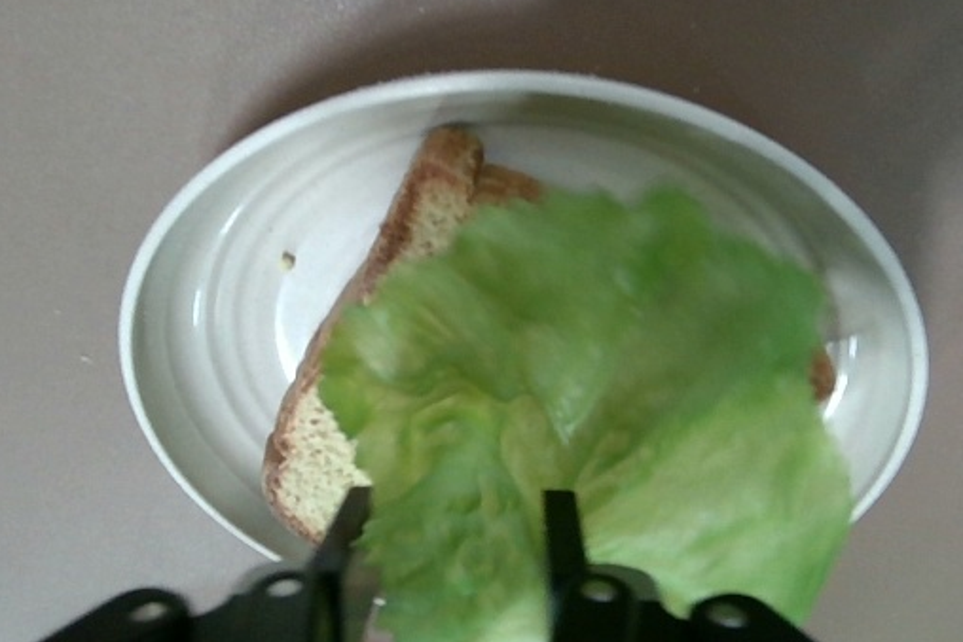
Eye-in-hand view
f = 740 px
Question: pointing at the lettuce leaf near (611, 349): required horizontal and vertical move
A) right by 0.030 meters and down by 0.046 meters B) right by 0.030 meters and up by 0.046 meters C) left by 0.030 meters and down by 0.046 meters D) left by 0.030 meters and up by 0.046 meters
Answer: B) right by 0.030 meters and up by 0.046 meters

